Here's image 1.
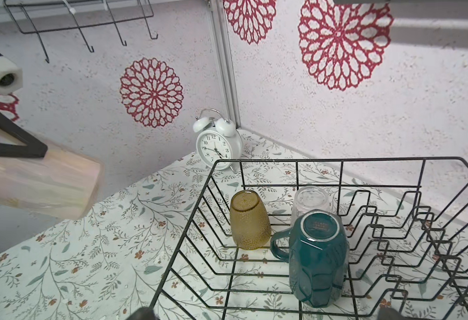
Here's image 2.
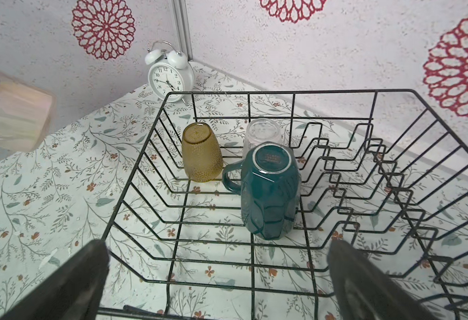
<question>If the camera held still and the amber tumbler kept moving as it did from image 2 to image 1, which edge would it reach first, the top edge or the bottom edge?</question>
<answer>the bottom edge</answer>
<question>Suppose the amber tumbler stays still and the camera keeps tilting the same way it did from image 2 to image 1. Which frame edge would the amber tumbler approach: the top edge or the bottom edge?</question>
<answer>the bottom edge</answer>
